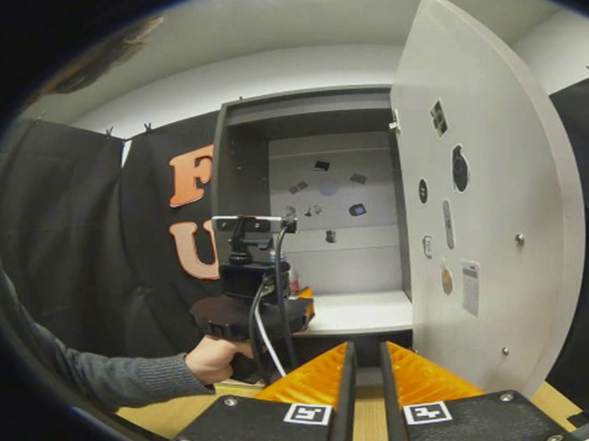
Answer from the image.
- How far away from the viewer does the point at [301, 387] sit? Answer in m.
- I'd estimate 0.09 m.
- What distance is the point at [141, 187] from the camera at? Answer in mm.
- That's 890 mm.
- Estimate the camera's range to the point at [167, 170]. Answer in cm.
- It's roughly 90 cm from the lens.
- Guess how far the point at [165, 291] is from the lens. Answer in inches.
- About 33 in from the camera.
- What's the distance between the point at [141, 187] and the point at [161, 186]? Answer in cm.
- It's about 10 cm.
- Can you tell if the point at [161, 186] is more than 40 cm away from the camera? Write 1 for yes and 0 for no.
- 1
